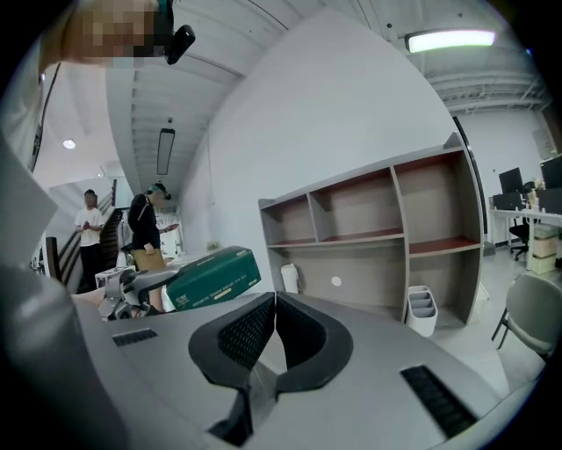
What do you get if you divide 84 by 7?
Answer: 84 divided by 7 is 12.
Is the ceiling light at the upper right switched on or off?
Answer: The ceiling light at the upper right is switched on.
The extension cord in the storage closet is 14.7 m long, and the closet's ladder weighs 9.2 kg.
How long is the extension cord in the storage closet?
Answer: The extension cord is 14.7 m long.
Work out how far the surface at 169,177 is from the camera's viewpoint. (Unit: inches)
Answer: About 103.4 in.
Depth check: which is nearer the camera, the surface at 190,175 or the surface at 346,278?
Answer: The surface at 346,278.
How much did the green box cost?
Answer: I can't tell from the photo.
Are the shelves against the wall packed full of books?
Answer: No, there are no books filling those shelves.
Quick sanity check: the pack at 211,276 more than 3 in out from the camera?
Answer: Yes.
